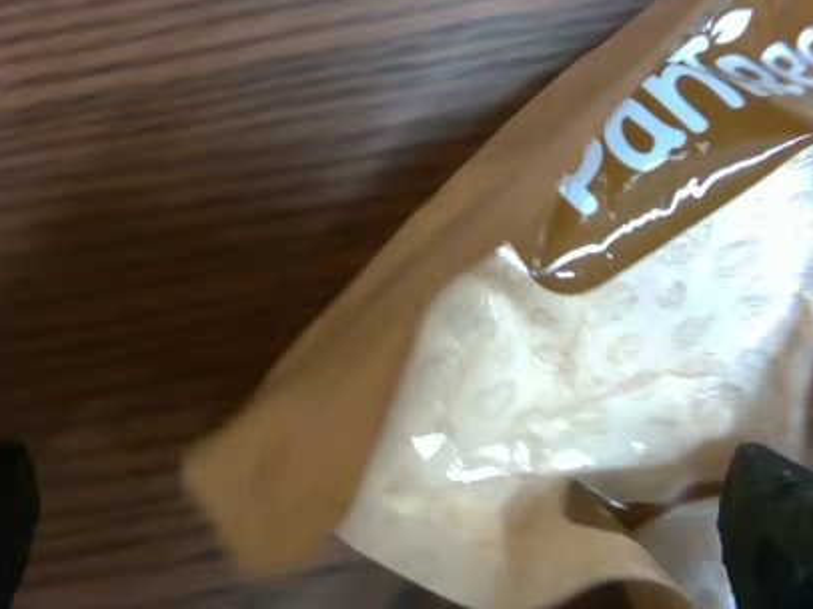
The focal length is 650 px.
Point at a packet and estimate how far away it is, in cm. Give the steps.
Pixel: (573, 335)
Edges: (510, 123), (810, 406)
Size in the image = √((810 - 510)² + (406 - 123)²) = 412 px
True size ≈ 6.9 cm
Depth = focal length × true size / size in the image = 650 × 6.9 / 412 = 10.9 cm
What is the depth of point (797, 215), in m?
0.105
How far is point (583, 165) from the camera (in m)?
0.103
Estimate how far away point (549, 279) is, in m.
0.104
